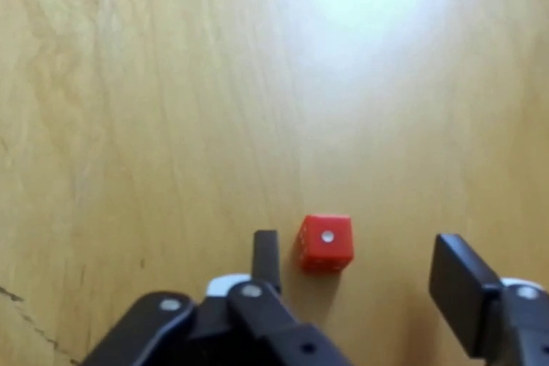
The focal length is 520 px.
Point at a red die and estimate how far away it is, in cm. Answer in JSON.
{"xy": [325, 234], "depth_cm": 16.6}
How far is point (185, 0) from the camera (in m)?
0.213
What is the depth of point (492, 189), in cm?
19.7
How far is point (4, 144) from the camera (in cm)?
18.3
